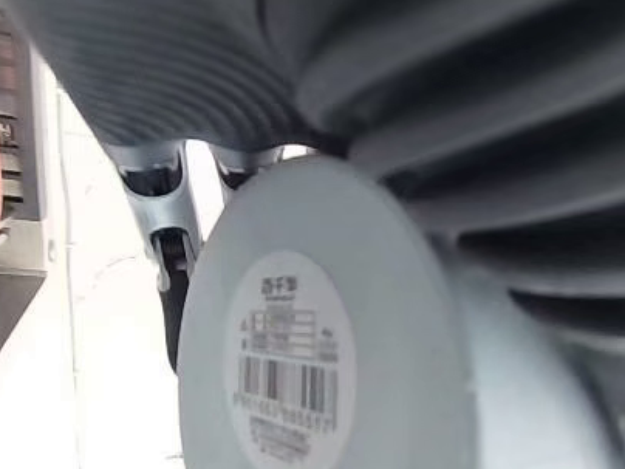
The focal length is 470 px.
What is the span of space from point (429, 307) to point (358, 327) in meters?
0.01

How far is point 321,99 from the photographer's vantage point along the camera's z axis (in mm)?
71

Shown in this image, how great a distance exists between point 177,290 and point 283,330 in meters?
0.07

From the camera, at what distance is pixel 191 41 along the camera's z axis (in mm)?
76

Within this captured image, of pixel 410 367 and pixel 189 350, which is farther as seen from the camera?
pixel 189 350

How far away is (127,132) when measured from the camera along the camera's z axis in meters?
0.10

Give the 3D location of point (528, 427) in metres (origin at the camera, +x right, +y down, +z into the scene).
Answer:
(0.029, 0.025, 0.058)

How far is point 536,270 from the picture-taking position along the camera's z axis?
59 millimetres

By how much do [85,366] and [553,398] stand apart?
3.036ft

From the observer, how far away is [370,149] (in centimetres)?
6.9

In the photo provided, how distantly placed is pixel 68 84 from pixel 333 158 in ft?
0.16

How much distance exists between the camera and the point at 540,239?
5.9 cm

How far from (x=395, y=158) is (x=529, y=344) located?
0.104 feet

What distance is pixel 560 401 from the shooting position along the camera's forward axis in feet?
0.20

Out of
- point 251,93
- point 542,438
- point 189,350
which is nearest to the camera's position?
point 542,438

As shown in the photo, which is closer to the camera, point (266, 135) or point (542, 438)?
point (542, 438)

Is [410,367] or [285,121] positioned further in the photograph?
[285,121]

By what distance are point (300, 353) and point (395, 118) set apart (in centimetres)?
4.2

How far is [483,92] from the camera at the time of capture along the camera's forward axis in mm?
57

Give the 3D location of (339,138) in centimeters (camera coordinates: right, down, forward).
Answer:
(0.5, -1.5, 7.5)

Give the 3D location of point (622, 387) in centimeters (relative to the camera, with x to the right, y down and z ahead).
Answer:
(4.4, 2.2, 6.1)

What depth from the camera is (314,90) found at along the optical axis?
0.07m

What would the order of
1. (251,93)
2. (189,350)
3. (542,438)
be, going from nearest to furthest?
(542,438)
(251,93)
(189,350)
